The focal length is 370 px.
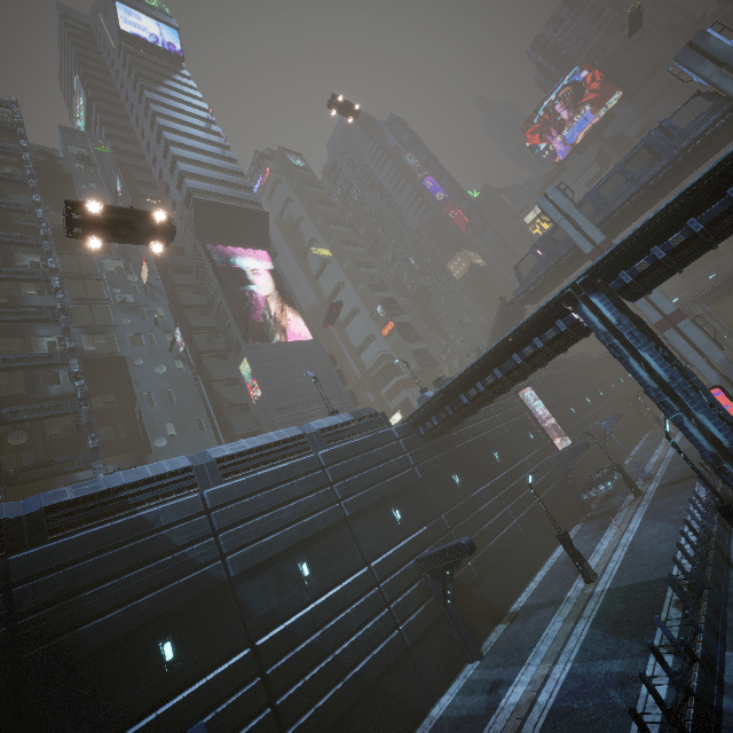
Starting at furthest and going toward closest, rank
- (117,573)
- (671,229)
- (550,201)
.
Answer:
(550,201) → (671,229) → (117,573)

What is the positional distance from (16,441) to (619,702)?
3237 cm

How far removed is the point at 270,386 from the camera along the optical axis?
113ft

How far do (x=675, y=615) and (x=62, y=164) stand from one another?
58738 millimetres

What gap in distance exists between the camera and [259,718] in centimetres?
1227

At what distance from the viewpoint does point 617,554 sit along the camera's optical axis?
19.5m

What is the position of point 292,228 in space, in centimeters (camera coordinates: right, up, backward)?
(-1515, 2831, -7519)

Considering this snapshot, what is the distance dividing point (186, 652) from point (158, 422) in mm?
19812

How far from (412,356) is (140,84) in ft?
173

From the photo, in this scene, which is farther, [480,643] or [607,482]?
[607,482]

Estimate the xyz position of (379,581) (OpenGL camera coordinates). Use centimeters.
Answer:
(62, -1015, -1733)

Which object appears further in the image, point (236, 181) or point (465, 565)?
point (236, 181)

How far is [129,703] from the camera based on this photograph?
436 inches

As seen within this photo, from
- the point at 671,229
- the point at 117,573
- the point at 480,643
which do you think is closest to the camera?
the point at 117,573

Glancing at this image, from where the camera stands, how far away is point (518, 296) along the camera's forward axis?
43125 mm

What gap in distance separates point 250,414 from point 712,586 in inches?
1271

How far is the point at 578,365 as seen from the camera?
1977 inches

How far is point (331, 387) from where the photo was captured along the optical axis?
38.5m

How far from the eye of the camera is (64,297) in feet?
99.9

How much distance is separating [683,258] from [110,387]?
4013 cm

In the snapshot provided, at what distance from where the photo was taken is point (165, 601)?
12727mm

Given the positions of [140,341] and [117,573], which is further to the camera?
[140,341]

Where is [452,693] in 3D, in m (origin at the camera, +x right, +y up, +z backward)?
(3.69, -13.95, -15.64)
